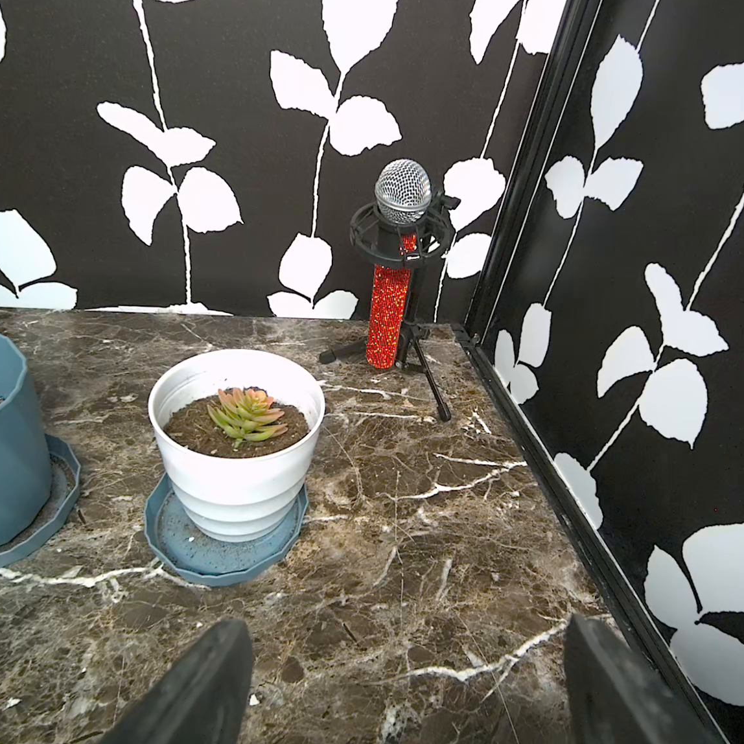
The width across the white pot at (x=236, y=496) works out to 122mm.
As far as I can tell, the white pot at (x=236, y=496) is 321mm from the camera.
The z-distance from the camera to the blue saucer at (x=215, y=563) is 366mm.
